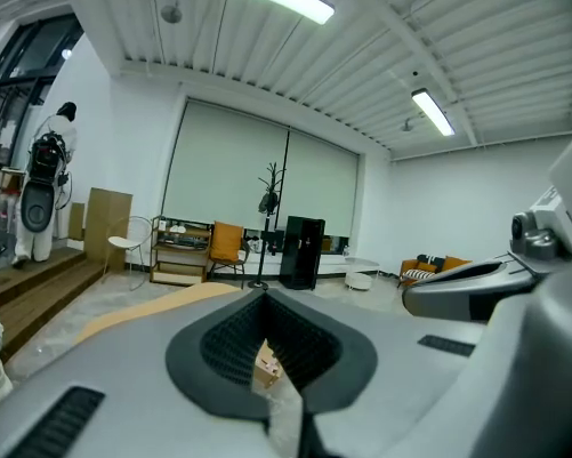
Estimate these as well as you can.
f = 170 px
In the real scene, the point at 315,158 and the point at 243,223 are separated by 1.8m, point to point.
The point at 170,234 lies at roughly 2.2m from the camera.
The distance separating the point at 351,183 and the point at 186,90 is roughly 3.5m.
The direct distance between the point at 179,107 and the point at 170,234 works out to 1.8m.
The distance from the camera to the point at 351,183 is 3.6m.
In this photo, of the point at 279,110 and the point at 179,107, the one closer to the camera is the point at 179,107.
The point at 243,223 is at a depth of 2.6m.
